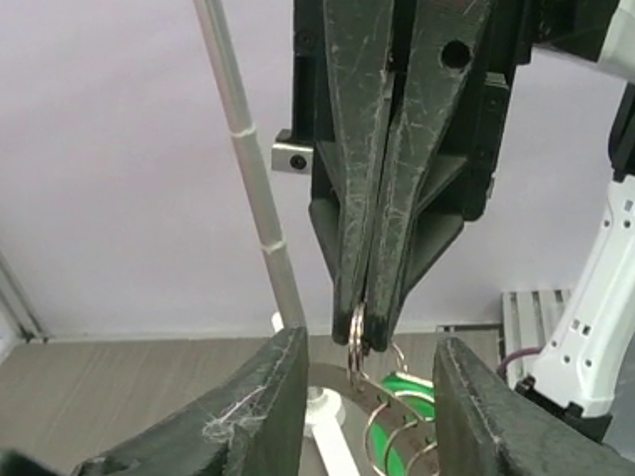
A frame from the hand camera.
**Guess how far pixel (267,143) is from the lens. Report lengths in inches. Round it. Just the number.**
31

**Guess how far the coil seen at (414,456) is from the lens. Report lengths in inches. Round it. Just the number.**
6

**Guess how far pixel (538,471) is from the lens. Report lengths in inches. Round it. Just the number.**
3

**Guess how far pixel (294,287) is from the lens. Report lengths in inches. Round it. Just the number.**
25

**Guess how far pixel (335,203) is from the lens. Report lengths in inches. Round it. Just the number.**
9

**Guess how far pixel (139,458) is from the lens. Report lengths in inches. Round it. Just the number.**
3

